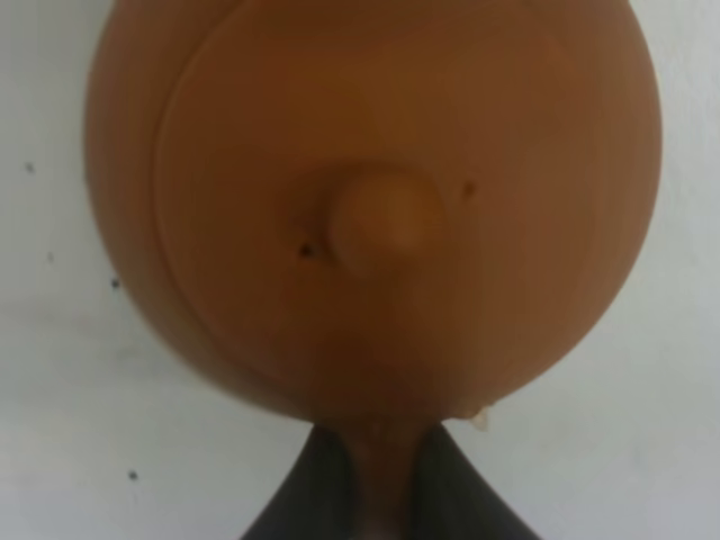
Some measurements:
Pixel <636, 441> — depth, in millimeters? Answer: 206
Estimate the real-world distance between pixel <617, 285> and pixel <143, 462>. Use millimeters. Answer: 145
Check if pixel <617, 285> is closer to camera than pixel <647, 456>. Answer: Yes
the depth at pixel <587, 419>, in millimeters? Answer: 202
Along the viewing direction, how far away is pixel <637, 393>, in millimeters? Answer: 198
